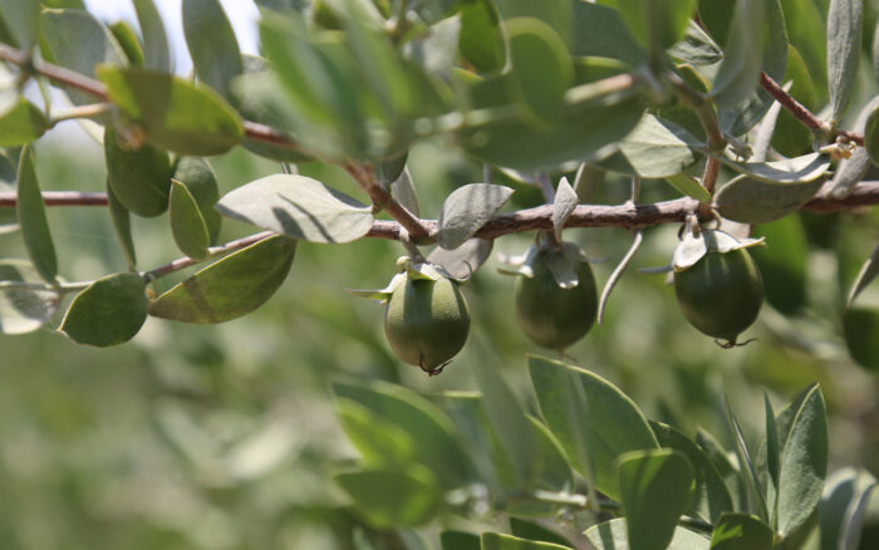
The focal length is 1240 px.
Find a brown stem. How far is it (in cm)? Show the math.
Position in the image: (803, 109)
Endpoints: (760, 82), (862, 145)
Span in pixels = sqrt((862 - 760)**2 + (145 - 82)**2) = 120 px
Actual span ~ 2.1 cm
Distance = focal length * actual span / span in pixels = 1240 * 2.1 / 120 = 21.7 cm
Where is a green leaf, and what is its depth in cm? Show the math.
Position in the image: (298, 209)
Endpoints: (220, 199), (372, 221)
Span in pixels = sqrt((372 - 220)**2 + (221 - 199)**2) = 154 px
Actual span ~ 2.5 cm
Distance = focal length * actual span / span in pixels = 1240 * 2.5 / 154 = 20.1 cm
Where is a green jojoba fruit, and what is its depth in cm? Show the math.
Position in the image: (427, 323)
Endpoints: (426, 280), (428, 373)
Span in pixels = sqrt((428 - 426)**2 + (373 - 280)**2) = 93 px
Actual span ~ 1.7 cm
Distance = focal length * actual span / span in pixels = 1240 * 1.7 / 93 = 22.7 cm
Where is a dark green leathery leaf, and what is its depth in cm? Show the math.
Position in the image: (229, 284)
Endpoints: (153, 315), (295, 248)
Span in pixels = sqrt((295 - 153)**2 + (315 - 248)**2) = 157 px
Actual span ~ 2.8 cm
Distance = focal length * actual span / span in pixels = 1240 * 2.8 / 157 = 22.1 cm
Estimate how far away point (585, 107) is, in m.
0.173
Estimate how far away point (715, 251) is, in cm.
22.8
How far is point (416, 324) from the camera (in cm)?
22.0
